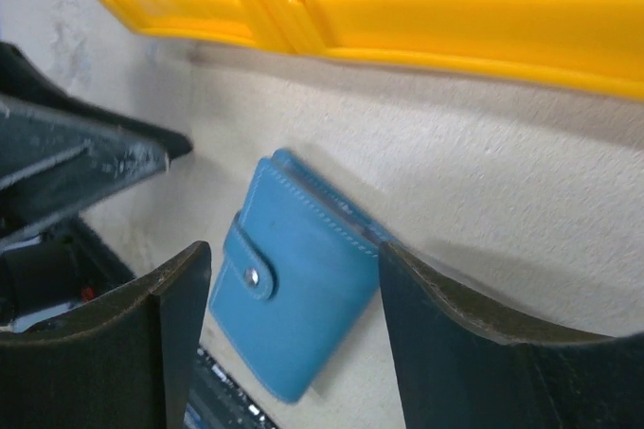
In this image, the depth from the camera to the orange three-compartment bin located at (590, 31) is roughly 8.1cm.
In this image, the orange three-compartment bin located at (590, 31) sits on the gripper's right.
